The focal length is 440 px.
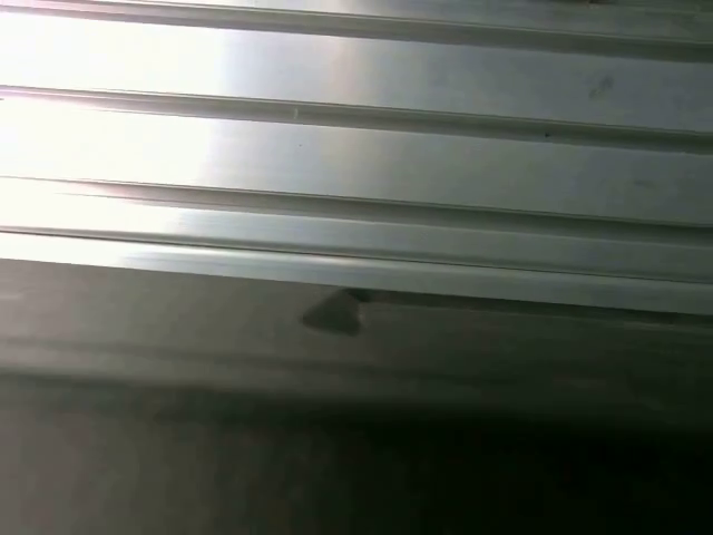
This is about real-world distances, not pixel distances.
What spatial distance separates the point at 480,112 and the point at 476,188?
33mm

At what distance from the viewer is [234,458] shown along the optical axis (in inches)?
7.20

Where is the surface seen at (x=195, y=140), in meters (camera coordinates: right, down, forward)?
(-0.072, -0.059, 0.196)

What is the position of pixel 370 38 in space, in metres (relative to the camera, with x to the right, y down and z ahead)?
(0.006, -0.103, 0.192)

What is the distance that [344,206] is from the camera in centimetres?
20.1

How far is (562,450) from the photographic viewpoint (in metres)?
0.14

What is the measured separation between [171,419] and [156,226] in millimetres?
88

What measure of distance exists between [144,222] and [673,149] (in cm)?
24.3

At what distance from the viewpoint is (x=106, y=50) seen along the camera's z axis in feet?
0.62

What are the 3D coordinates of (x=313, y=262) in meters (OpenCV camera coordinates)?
(-0.020, -0.005, 0.211)

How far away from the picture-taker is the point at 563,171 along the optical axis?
0.640ft

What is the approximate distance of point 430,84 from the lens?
7.58 inches

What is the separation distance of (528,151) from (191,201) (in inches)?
6.06

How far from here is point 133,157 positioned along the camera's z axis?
7.73 inches

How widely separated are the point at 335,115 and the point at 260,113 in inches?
1.32

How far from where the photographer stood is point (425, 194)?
7.73 inches

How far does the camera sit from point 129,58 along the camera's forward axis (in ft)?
0.62

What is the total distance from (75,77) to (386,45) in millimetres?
137
